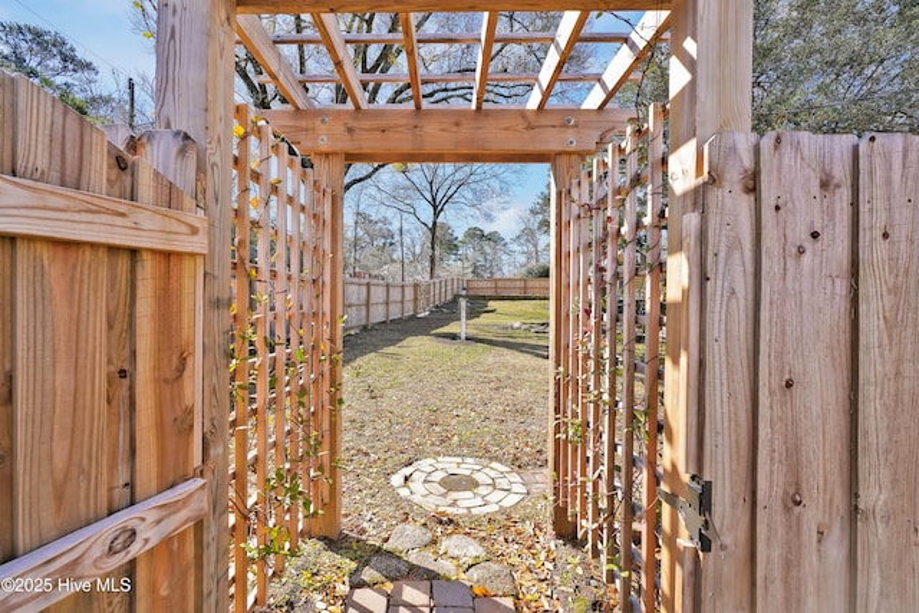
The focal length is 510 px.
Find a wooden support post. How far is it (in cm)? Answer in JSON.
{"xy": [333, 335], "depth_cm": 268.9}
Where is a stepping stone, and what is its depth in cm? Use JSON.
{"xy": [381, 570], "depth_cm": 240.6}
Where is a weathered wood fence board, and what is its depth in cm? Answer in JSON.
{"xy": [804, 366], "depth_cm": 125.0}
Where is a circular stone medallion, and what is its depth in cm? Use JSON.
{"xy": [460, 485], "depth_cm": 321.8}
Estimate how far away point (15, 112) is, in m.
1.03
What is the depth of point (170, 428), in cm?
129.5
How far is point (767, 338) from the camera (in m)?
1.25
